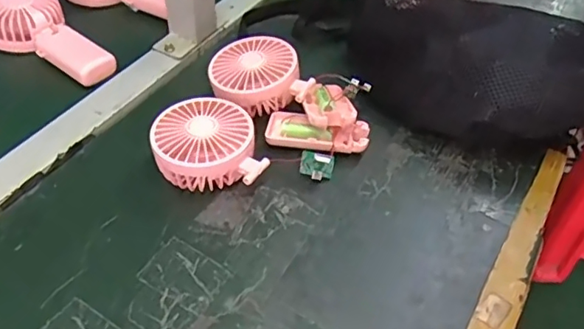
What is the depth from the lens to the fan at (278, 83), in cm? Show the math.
Edges: (211, 59), (369, 144)
Real size across the view ≈ 17.4 cm
Size in pixels = sqrt((369 - 211)^2 + (144 - 59)^2) = 179 px
Focal length ≈ 550 px
Depth = focal length * real size / size in pixels = 550 * 17.4 / 179 = 53.5 cm
